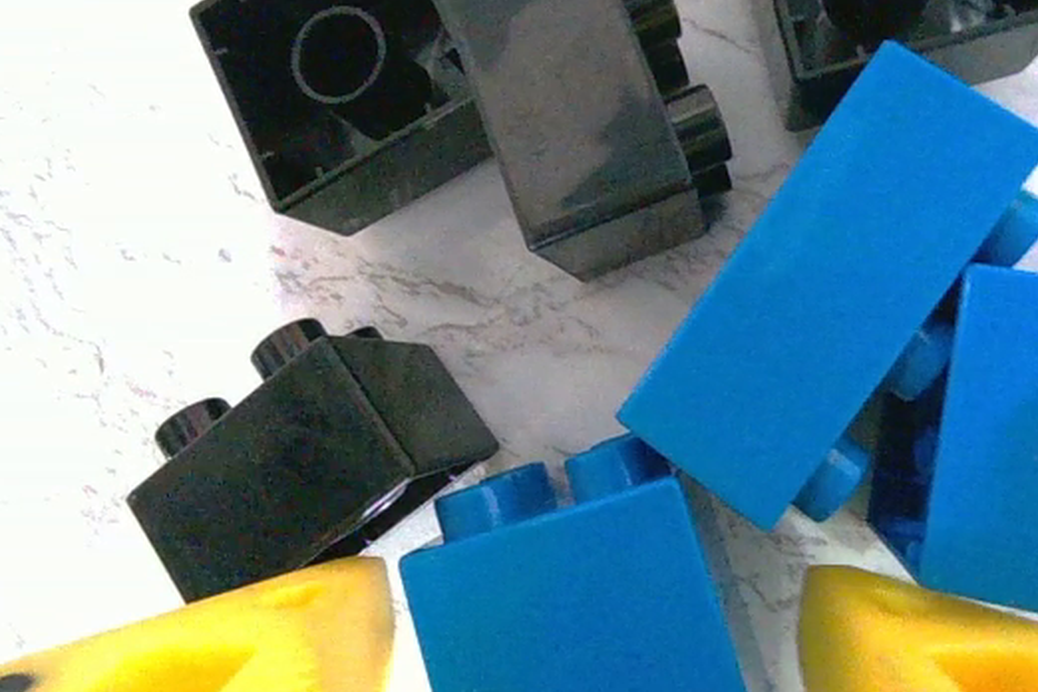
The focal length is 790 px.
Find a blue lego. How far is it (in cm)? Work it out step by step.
Pixel: (577, 647)
Edge pixels: (431, 683), (717, 597)
Span in the image = sqrt((717 - 431)**2 + (683 - 597)**2) = 299 px
Actual span ~ 3.1 cm
Distance = focal length * actual span / span in the image = 790 * 3.1 / 299 = 8.2 cm
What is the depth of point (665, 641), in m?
0.08
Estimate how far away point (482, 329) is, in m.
0.12
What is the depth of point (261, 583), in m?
0.08
